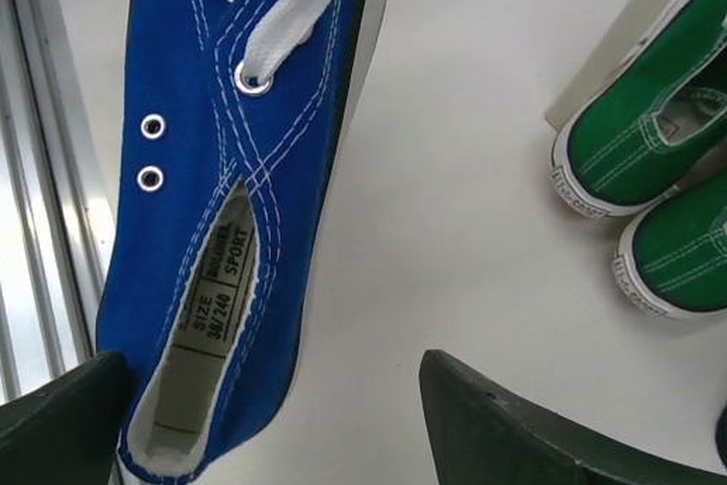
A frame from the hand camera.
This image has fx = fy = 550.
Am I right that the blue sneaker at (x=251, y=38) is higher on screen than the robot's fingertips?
yes
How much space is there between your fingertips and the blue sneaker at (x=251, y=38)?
3.3 inches
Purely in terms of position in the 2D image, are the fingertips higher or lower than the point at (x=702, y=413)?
higher
